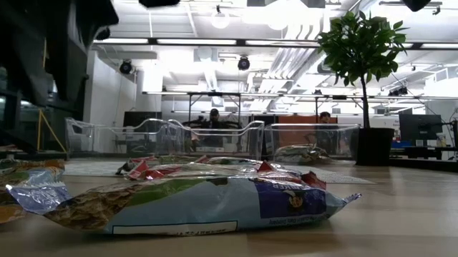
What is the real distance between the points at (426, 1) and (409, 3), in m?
0.029
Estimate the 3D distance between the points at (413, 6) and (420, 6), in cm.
1.2
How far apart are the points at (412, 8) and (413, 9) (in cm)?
0.3
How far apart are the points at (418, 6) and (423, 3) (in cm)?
0.7
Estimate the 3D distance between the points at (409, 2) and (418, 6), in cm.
2.4
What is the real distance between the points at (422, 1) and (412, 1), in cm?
3.1
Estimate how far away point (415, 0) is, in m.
0.459
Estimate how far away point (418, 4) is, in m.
0.440
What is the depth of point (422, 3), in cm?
43.8
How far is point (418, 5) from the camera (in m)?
0.442
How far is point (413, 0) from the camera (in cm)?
46.0
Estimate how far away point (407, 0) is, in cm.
46.0
